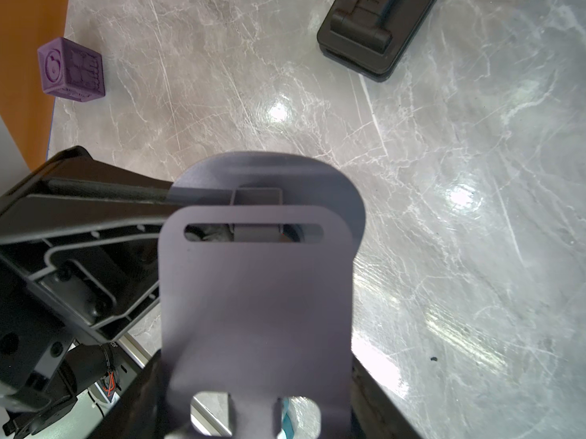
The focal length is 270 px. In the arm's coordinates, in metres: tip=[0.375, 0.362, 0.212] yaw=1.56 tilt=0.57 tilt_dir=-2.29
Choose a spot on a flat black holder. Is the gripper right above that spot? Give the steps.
Flat black holder: at (377, 24)
Going straight down, the gripper lands at: (256, 363)
Offset right in the image ≈ 0.026 m
Offset up in the image ≈ 0.173 m
Image right, in the arm's axes = (cos(yaw), sin(yaw)) = (cos(1.56), sin(1.56)) = (0.011, 1.000)
Image up, in the arm's axes = (-sin(yaw), cos(yaw)) = (-1.000, 0.011)
Move = offset right × image right + offset up × image up = 0.026 × (0.011, 1.000) + 0.173 × (-1.000, 0.011) = (-0.173, 0.028) m
Target = tip + move = (0.375, 0.362) + (-0.173, 0.028) = (0.202, 0.390) m
Distance to move = √((-0.173)² + 0.028²) = 0.175 m
Lined up (within 0.02 m)? 0.175 ≥ 0.02, so no
